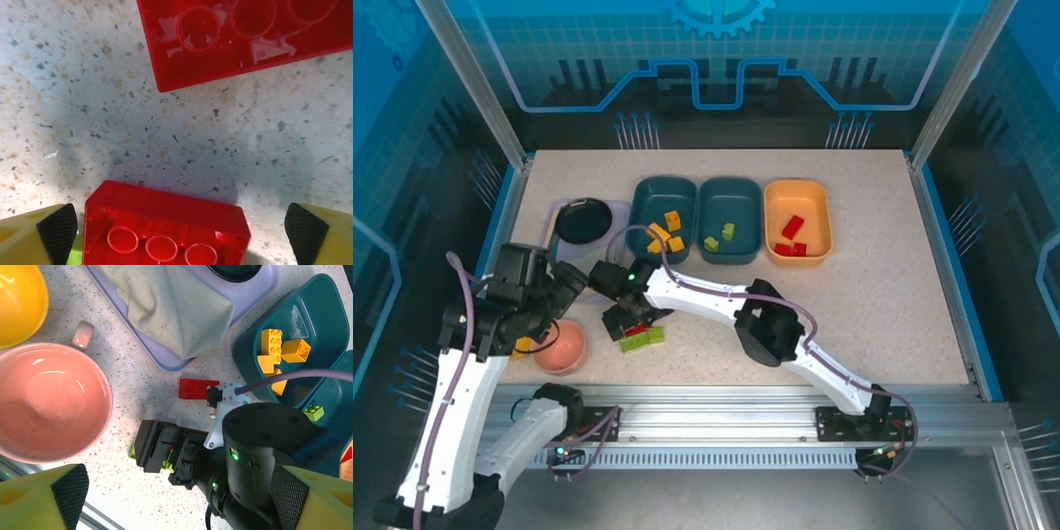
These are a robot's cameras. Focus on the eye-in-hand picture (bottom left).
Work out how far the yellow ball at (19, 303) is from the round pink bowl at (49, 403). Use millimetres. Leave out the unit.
114

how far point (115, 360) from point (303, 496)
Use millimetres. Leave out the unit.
276

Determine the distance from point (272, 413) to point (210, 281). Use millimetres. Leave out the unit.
281

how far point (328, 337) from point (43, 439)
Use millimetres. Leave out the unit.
543

